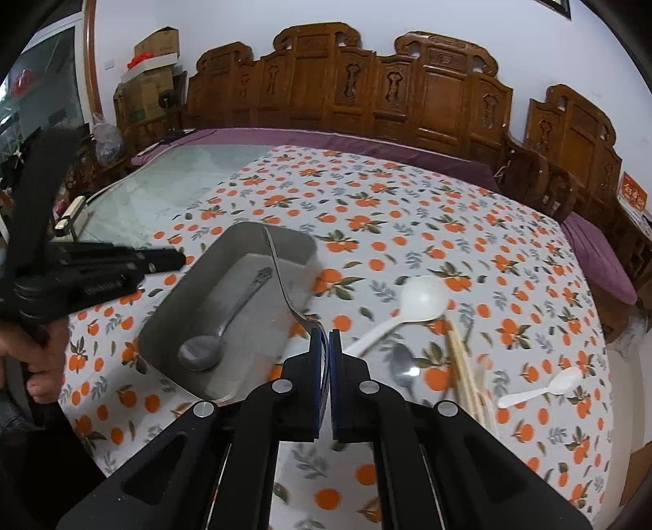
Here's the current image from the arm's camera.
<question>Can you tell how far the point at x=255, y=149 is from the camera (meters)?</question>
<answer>0.666 meters</answer>
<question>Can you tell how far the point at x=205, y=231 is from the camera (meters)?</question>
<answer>0.385 meters</answer>
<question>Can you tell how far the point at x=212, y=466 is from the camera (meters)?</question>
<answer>0.050 meters</answer>
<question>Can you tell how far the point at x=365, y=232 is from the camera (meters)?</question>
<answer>0.381 meters</answer>
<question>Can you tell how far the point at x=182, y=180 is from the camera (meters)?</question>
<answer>0.554 meters</answer>
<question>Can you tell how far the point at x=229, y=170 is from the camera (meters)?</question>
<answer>0.568 meters</answer>
